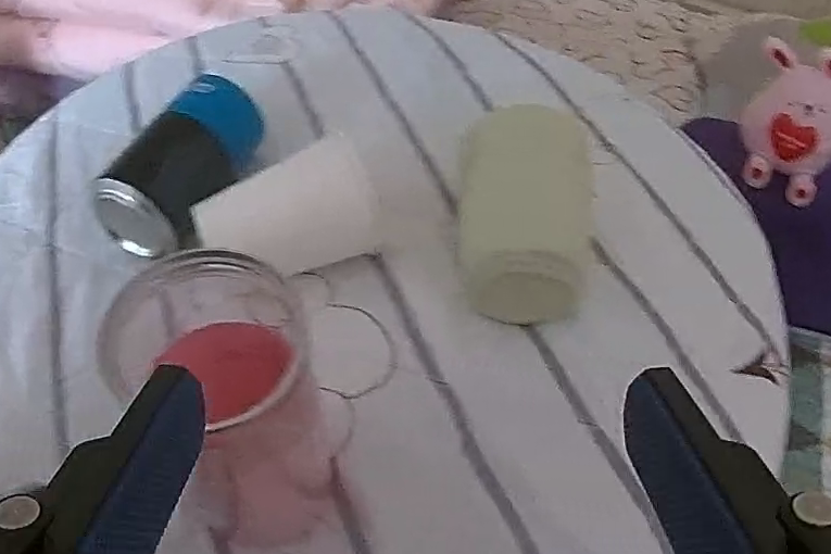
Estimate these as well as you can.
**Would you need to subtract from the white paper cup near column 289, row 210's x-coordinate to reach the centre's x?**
no

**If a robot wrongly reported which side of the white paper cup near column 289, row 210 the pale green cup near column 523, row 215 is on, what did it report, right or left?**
left

